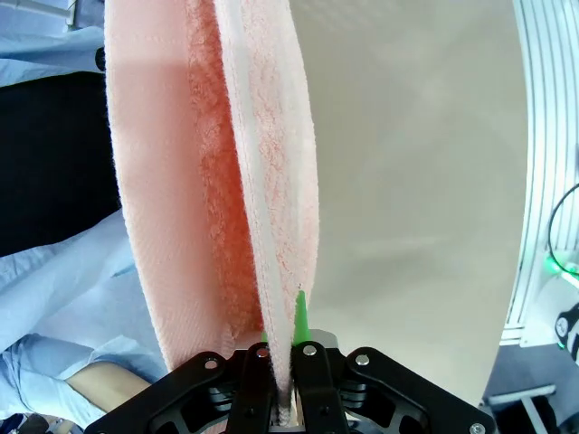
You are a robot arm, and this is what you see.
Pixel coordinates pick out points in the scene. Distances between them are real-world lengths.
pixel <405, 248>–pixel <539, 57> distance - 48.6 cm.
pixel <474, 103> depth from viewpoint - 39.0 cm.
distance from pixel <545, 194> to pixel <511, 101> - 27.4 cm.
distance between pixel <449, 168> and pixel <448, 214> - 6.7 cm.
